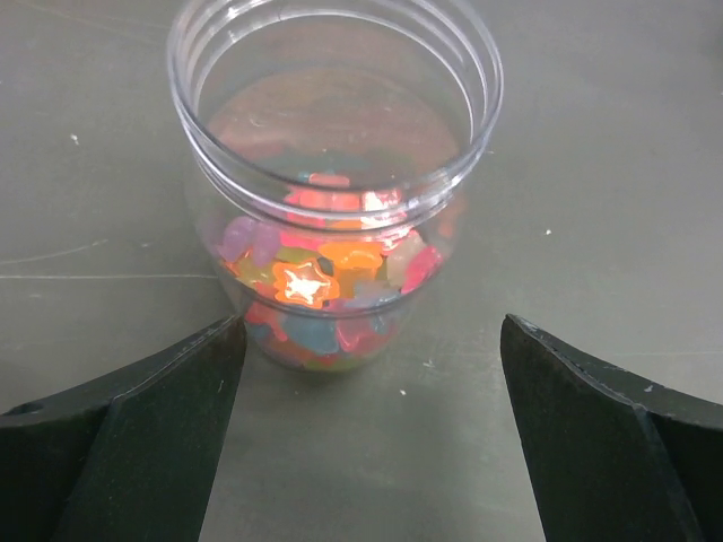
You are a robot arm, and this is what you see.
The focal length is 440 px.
the point at [541, 148]-the point at [104, 407] closer to camera:
the point at [104, 407]
the point at [104, 407] ↔ the point at [33, 346] distance:
133mm
distance between the point at [113, 110] and the point at [541, 148]:
230mm
true distance the point at [25, 326] to the point at [28, 162]:
83mm
estimated depth of the point at [25, 326]:
177mm
the point at [113, 110] observed depth:
224mm
